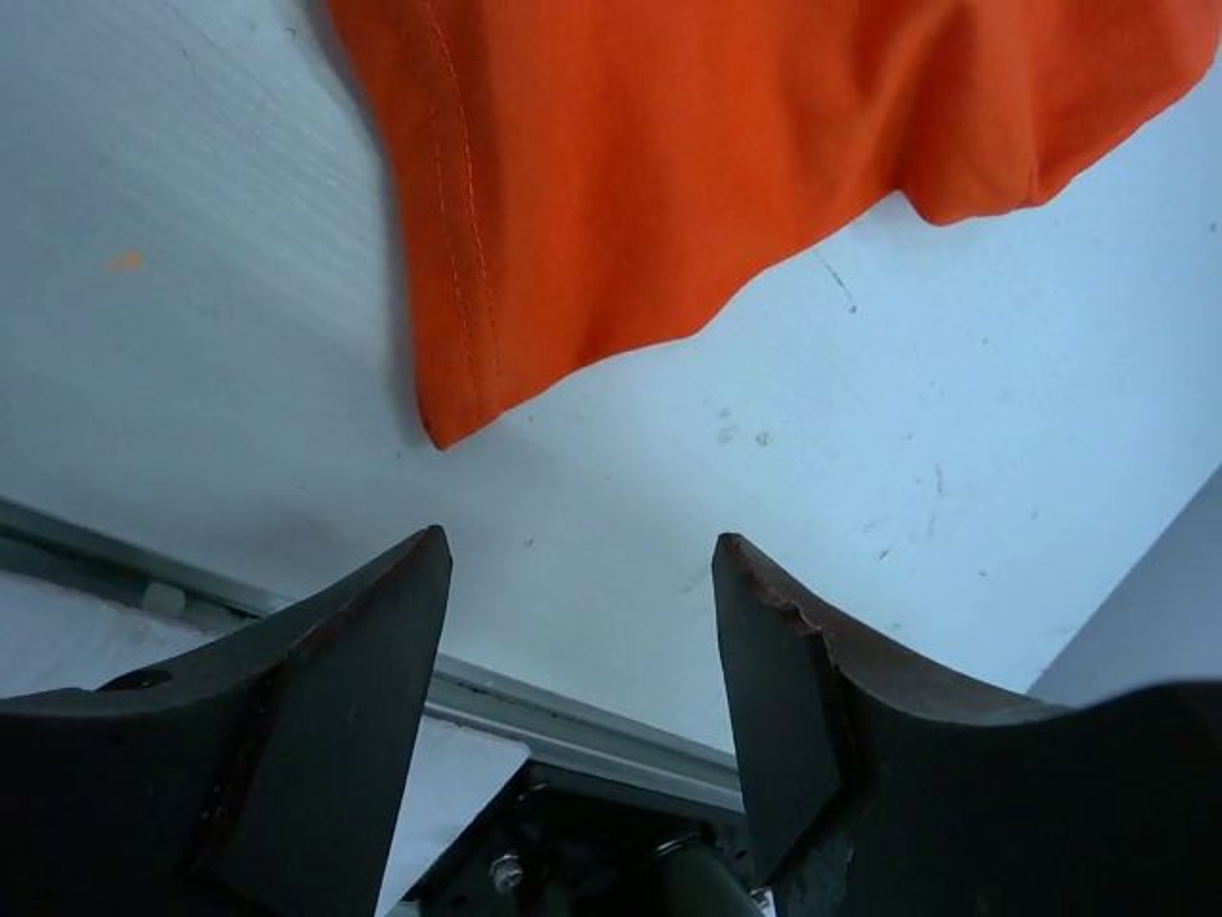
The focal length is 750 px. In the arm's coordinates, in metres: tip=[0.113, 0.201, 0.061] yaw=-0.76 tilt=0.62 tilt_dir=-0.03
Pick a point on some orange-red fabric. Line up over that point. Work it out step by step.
Orange-red fabric: pixel (608, 161)
Spot straight below the gripper: (490, 447)
Error right in the picture ≈ 0.027 m
Error up in the picture ≈ 0.069 m
Picture right, in the arm's axes = (cos(yaw), sin(yaw)) = (cos(-0.76), sin(-0.76)) = (0.725, -0.689)
Picture up, in the arm's axes = (-sin(yaw), cos(yaw)) = (0.689, 0.725)
Move = error right × picture right + error up × picture up = 0.027 × (0.725, -0.689) + 0.069 × (0.689, 0.725) = (0.067, 0.031) m
Goal = tip + move = (0.113, 0.201) + (0.067, 0.031) = (0.180, 0.232) m
Length of the move = √(0.067² + 0.031²) = 0.074 m
Lined up to begin with (within 0.02 m)? 0.074 ≥ 0.02, so no
